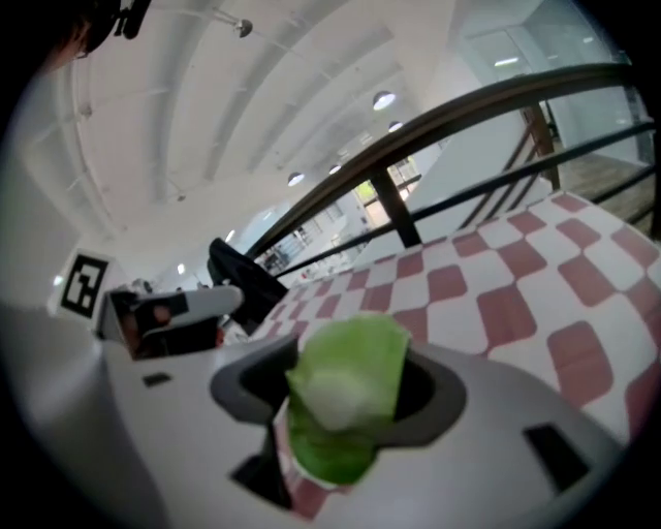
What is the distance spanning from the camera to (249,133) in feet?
9.244

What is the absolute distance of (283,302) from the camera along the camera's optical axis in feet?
2.020

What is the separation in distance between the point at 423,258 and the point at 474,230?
0.442 feet

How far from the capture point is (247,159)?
3621mm

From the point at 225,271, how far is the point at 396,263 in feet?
2.187

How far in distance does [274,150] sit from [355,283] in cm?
527.4

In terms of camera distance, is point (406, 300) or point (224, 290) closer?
point (224, 290)

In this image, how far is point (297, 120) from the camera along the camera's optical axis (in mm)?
3289

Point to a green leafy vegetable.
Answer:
[346,393]

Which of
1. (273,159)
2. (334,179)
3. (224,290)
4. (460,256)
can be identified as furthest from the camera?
(273,159)

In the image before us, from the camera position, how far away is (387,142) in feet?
1.073

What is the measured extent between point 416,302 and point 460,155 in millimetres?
1902

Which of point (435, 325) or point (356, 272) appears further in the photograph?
point (356, 272)

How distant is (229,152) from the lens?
9.567 feet

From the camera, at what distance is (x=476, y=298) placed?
169 millimetres

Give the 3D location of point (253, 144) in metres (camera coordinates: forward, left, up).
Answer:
(3.232, 2.101, 3.055)

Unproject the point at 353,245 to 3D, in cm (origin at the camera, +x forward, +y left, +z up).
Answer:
(57.3, -7.3, 5.8)

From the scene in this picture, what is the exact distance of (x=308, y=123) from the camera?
360.5 centimetres
